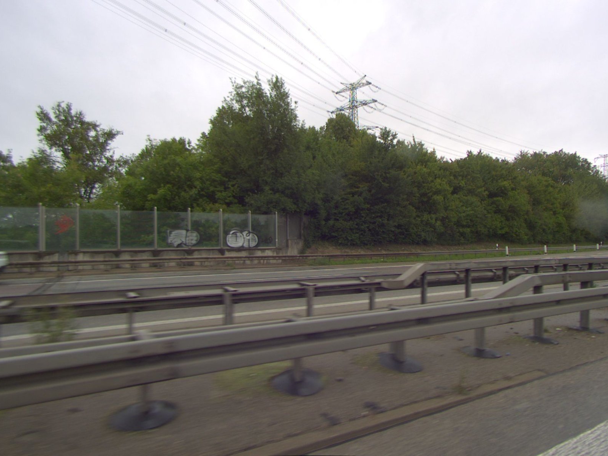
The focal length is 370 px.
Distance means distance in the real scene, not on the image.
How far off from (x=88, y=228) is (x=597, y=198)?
259 feet

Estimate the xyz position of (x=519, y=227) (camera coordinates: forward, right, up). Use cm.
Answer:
(5100, 2989, 6)

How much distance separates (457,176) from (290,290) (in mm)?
43303

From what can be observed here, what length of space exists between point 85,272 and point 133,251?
3183 mm

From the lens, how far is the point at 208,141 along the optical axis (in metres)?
29.3

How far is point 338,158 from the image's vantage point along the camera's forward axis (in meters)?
34.6

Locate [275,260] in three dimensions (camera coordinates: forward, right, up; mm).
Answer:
(25876, -1960, -2168)

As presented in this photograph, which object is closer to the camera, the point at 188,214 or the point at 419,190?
the point at 188,214

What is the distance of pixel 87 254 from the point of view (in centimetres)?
2140

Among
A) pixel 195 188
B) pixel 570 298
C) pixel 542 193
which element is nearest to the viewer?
pixel 570 298

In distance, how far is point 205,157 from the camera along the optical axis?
28.8m

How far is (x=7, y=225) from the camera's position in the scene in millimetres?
22093

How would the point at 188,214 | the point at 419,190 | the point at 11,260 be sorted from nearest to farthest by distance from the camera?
the point at 11,260, the point at 188,214, the point at 419,190

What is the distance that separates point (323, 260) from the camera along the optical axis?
26.8m

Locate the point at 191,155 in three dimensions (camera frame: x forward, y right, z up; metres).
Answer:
(27.71, -8.22, 5.09)

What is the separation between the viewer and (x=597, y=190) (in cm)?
6882

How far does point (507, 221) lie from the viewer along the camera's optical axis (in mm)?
48719

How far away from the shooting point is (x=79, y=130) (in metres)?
37.4

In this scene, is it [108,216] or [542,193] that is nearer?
[108,216]

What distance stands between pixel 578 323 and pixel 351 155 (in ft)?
107

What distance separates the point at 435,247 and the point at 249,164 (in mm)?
17999

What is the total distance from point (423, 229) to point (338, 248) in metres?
11.0
